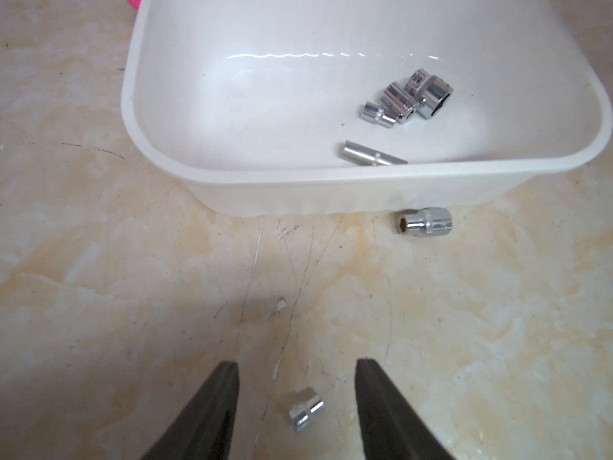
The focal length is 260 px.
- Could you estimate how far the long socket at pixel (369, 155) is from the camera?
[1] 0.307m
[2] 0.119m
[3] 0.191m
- 3
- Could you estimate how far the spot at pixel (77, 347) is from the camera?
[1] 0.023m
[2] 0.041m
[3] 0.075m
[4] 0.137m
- 4
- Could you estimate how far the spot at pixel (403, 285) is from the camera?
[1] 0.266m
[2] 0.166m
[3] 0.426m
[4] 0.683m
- 2
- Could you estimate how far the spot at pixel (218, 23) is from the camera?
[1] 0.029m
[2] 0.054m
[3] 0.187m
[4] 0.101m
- 3
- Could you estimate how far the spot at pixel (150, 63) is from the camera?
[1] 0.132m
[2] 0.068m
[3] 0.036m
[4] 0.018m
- 1
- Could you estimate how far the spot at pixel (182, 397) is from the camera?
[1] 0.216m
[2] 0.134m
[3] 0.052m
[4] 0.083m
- 2
